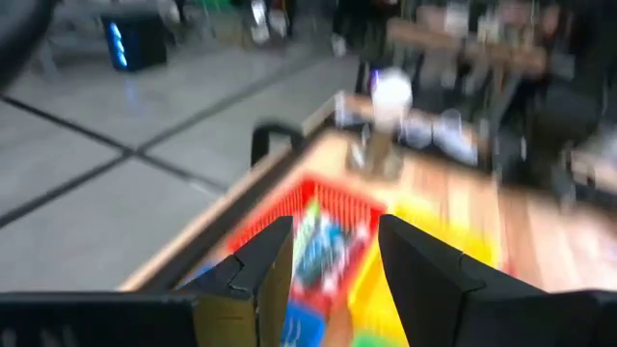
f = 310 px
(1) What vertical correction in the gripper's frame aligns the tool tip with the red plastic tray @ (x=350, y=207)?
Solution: It's 111 mm down in the gripper's frame.
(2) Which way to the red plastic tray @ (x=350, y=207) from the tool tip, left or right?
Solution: That's right.
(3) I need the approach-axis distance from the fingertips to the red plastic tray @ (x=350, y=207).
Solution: Around 249 mm forward.
